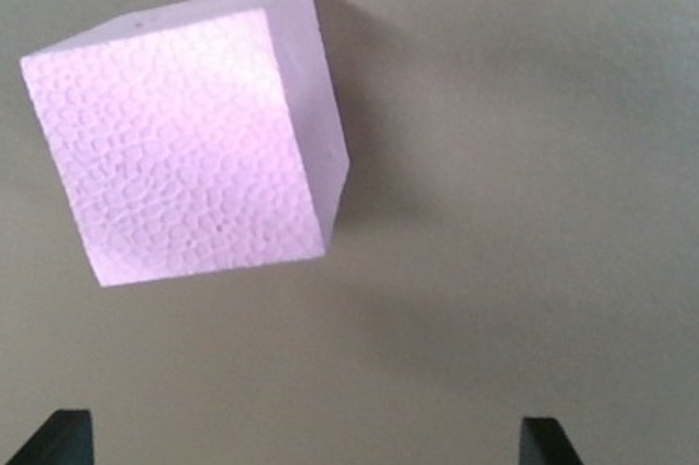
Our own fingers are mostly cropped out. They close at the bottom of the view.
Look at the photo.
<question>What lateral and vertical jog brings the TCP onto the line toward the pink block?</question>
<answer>1.1 in left and 3.0 in up</answer>
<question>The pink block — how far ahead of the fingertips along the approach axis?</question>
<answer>0.3 in</answer>
